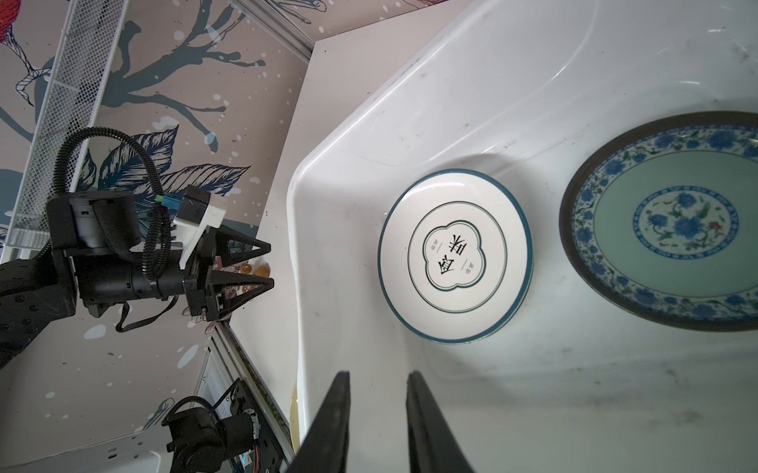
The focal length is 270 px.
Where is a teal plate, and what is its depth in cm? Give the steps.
Location: (659, 205)
Edge pixels: (658, 120), (658, 322)
Span in pixels = 322 - 120 = 202 px
Physical span ≈ 15.0 cm
Distance from the camera = focal length * physical span / span in pixels = 270 * 15.0 / 202 = 20.0 cm
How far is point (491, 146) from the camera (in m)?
0.310
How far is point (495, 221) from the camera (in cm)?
27.4
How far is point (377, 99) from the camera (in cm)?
24.5
